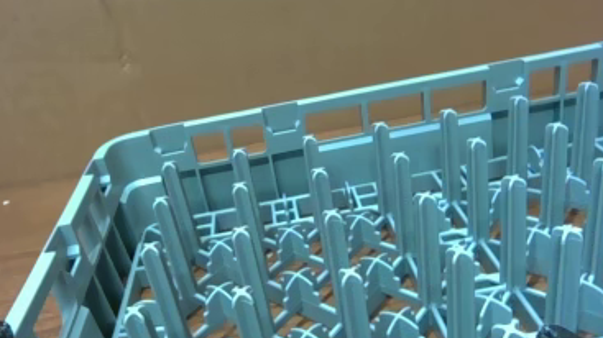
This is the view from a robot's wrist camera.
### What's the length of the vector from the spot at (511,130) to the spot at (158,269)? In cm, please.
Around 30.2 cm

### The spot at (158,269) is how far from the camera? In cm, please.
Around 31.7 cm

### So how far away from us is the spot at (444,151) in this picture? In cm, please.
Around 45.3 cm

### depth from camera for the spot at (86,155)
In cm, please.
Around 62.9 cm

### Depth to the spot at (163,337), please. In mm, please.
Around 350 mm

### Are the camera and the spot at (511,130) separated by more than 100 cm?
No

